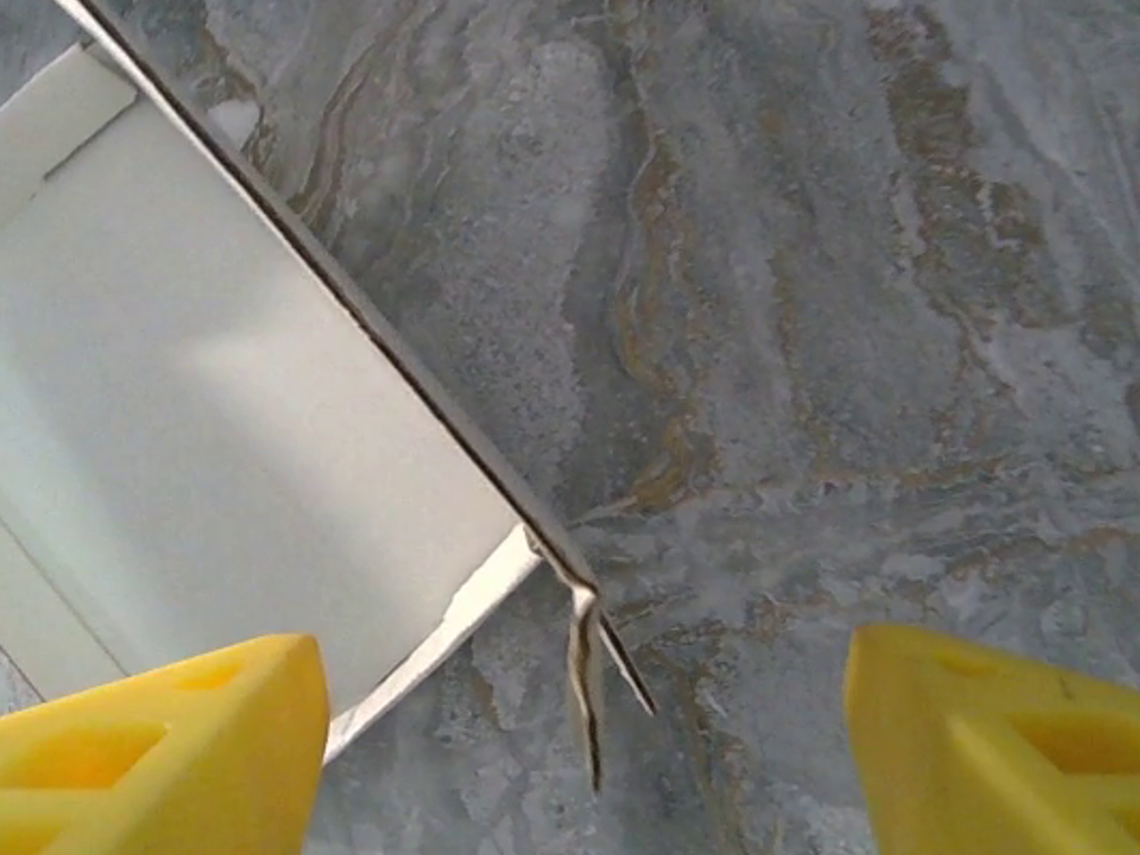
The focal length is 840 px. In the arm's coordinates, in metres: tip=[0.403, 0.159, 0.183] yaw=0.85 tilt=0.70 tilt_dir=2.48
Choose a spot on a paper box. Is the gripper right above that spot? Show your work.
Paper box: pixel (168, 397)
Where the gripper would land: (612, 606)
Offset right in the image: about -0.148 m
Offset up in the image: about 0.070 m
Image right, in the arm's axes = (cos(yaw), sin(yaw)) = (cos(0.85), sin(0.85)) = (0.660, 0.751)
Image up, in the arm's axes = (-sin(yaw), cos(yaw)) = (-0.751, 0.660)
Move = offset right * image right + offset up * image up = -0.148 * (0.660, 0.751) + 0.070 * (-0.751, 0.660) = (-0.150, -0.065) m
Target = tip + move = (0.403, 0.159) + (-0.150, -0.065) = (0.253, 0.094) m
Length of the move = sqrt((-0.150)^2 + (-0.065)^2) = 0.163 m
Lined up (within 0.02 m)? 0.163 >= 0.02, so no
